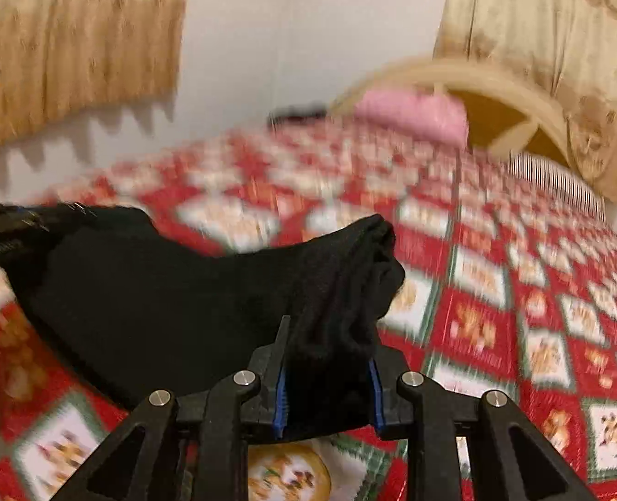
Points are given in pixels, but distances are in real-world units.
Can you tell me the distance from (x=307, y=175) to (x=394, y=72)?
4.613ft

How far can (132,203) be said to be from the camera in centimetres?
34.4

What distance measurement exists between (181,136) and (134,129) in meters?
0.321

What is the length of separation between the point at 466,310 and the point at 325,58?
1.937 meters

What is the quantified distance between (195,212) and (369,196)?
26.3 cm

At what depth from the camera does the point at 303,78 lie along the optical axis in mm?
1745

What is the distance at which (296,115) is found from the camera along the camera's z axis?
59.11 inches

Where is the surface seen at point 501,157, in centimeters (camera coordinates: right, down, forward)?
(110.2, -53.6, 128.7)

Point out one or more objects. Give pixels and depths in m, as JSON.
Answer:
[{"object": "bedspread", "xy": [530, 301], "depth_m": 0.260}]

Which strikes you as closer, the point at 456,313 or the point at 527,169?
the point at 456,313

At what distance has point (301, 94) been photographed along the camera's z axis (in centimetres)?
179.7

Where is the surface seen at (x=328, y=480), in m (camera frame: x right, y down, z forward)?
(0.008, 0.122, 0.114)

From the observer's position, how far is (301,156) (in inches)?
24.21

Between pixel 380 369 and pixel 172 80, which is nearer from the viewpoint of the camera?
pixel 380 369

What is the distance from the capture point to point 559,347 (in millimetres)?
194

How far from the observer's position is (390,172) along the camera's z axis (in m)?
0.599

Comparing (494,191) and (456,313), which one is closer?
(456,313)

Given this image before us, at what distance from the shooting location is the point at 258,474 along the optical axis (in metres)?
0.113
